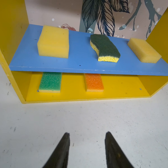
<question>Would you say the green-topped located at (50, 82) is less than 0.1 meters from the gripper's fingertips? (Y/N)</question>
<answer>N</answer>
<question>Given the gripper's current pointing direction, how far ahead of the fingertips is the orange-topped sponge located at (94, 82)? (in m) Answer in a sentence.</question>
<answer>In the pointing direction, the distance still to close between the jaws and the orange-topped sponge located at (94, 82) is 0.269 meters.</answer>
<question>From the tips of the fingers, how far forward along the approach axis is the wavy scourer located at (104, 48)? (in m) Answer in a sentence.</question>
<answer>The fingertips would draw level with the wavy scourer located at (104, 48) after a forward move of 0.218 meters.</answer>
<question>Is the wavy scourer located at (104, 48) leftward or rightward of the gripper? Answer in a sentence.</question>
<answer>Measured against the claw, the wavy scourer located at (104, 48) lies right.</answer>
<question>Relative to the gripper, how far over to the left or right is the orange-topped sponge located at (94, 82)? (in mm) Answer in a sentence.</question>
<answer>Laterally, the orange-topped sponge located at (94, 82) lies away from the gripper tips by 33 millimeters to the right.</answer>
